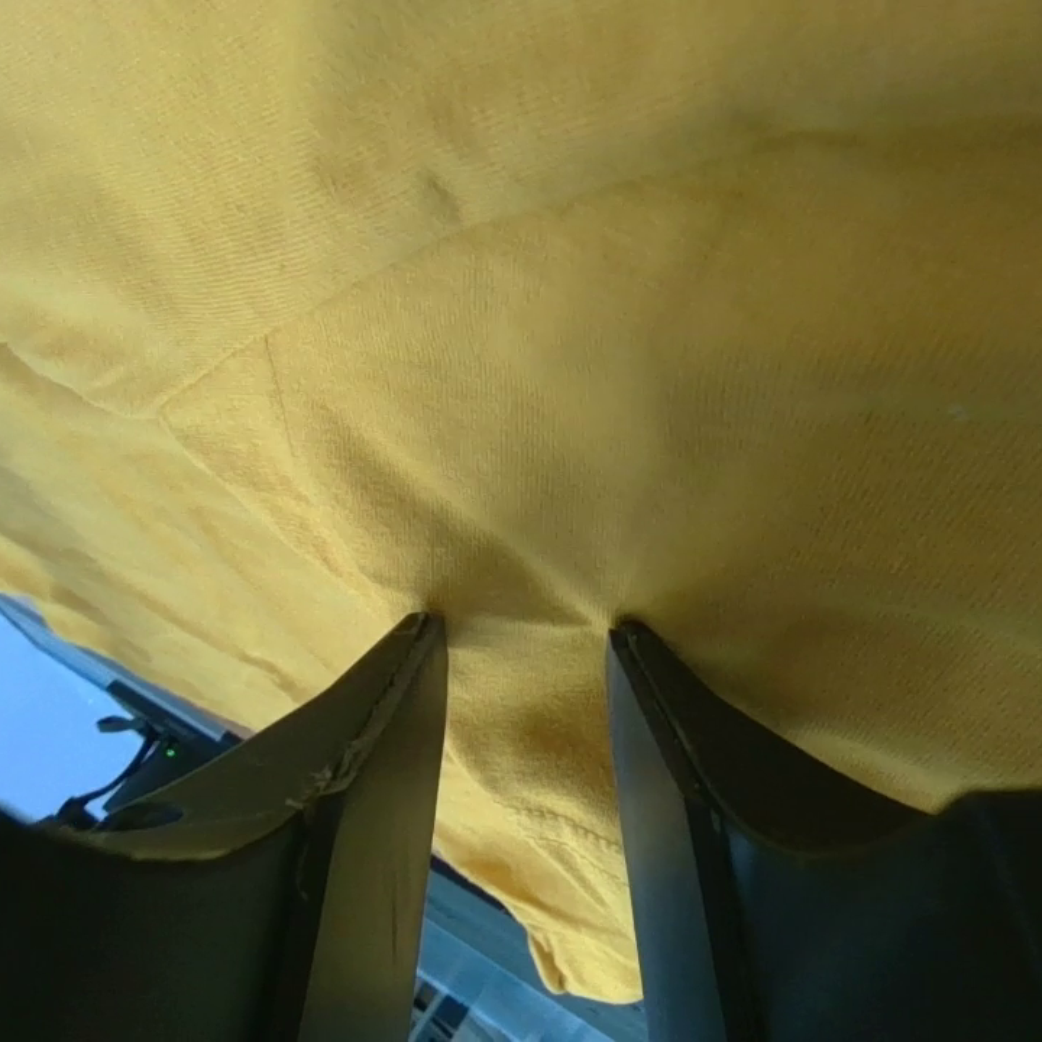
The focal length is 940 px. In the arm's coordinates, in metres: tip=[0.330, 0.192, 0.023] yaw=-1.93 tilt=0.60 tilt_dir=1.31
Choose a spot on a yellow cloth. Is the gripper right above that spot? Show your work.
Yellow cloth: pixel (870, 335)
Spot straight below the gripper: (535, 610)
Offset right in the picture: about 0.035 m
Offset up in the picture: about 0.075 m
Picture right, in the arm's axes = (cos(yaw), sin(yaw)) = (cos(-1.93), sin(-1.93)) = (-0.352, -0.936)
Picture up, in the arm's axes = (-sin(yaw), cos(yaw)) = (0.936, -0.352)
Move = offset right * picture right + offset up * picture up = 0.035 * (-0.352, -0.936) + 0.075 * (0.936, -0.352) = (0.058, -0.059) m
New position = tip + move = (0.330, 0.192) + (0.058, -0.059) = (0.388, 0.133) m
Distance to move = sqrt(0.058^2 + (-0.059)^2) = 0.083 m
Lined up (within 0.02 m)? 0.083 >= 0.02, so no
